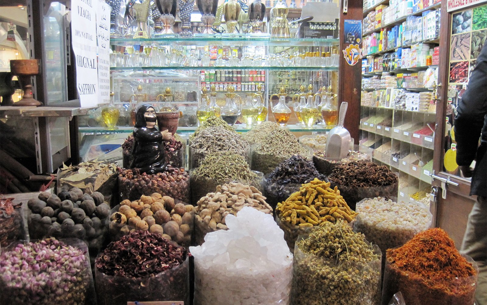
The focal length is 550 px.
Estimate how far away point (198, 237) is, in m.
1.892
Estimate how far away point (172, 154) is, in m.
2.357
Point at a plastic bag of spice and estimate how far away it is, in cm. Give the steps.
Location: (153, 218)
Edge pixels: (110, 217), (193, 221)
Size in pixels = sqrt((193 - 110)**2 + (221 - 217)**2) = 83 px
Actual size ~ 28.0 cm
Depth = focal length * actual size / size in pixels = 550 * 28.0 / 83 = 185.5 cm
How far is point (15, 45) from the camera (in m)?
2.179
